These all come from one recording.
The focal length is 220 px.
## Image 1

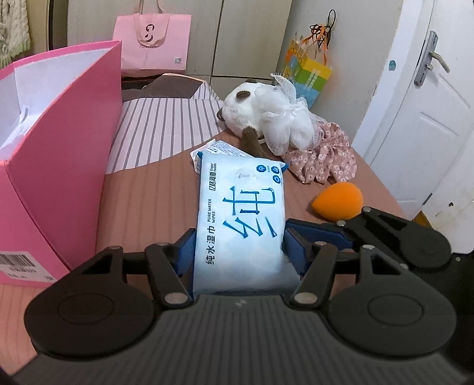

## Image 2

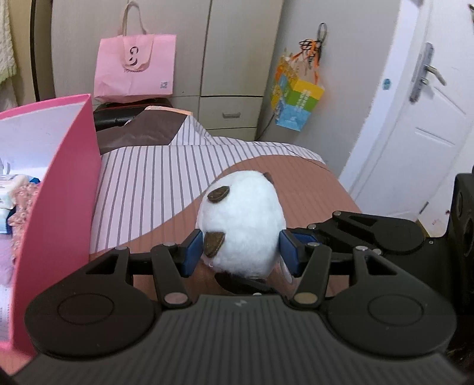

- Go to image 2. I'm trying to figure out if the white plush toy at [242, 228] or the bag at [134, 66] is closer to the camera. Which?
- the white plush toy
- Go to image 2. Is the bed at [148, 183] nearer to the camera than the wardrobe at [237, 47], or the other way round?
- the bed
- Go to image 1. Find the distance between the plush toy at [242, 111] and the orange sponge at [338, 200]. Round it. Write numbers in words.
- six inches
